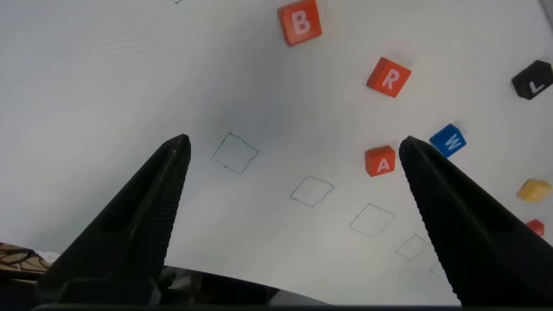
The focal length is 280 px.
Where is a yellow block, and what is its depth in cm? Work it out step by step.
Position in the image: (534, 190)
Edges: (523, 184), (546, 196)
Apparent size = √((546 − 523)² + (196 − 184)²) = 26 px
Actual size ≈ 3.7 cm
Distance from the camera = focal length × actual size / apparent size = 280 × 3.7 / 26 = 39.8 cm
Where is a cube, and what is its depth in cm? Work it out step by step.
Position in the image: (448, 142)
Edges: (440, 130), (456, 151)
Apparent size = √((456 − 440)² + (151 − 130)²) = 26 px
Actual size ≈ 3.2 cm
Distance from the camera = focal length × actual size / apparent size = 280 × 3.2 / 26 = 34.5 cm
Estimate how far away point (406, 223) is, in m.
0.418
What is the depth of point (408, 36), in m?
0.265
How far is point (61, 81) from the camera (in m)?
0.235
